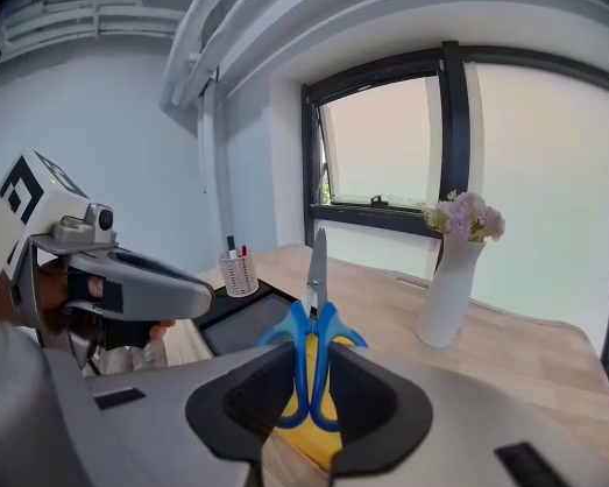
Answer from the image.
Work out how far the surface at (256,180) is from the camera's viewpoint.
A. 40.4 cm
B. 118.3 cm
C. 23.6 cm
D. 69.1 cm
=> B.
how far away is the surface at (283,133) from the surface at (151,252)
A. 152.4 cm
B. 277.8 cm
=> A.
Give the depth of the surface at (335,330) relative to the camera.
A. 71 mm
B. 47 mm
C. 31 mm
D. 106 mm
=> D.
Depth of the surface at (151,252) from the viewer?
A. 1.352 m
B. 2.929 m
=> A.
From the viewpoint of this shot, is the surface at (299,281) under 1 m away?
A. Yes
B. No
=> A.
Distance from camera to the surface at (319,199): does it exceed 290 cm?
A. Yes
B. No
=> B.
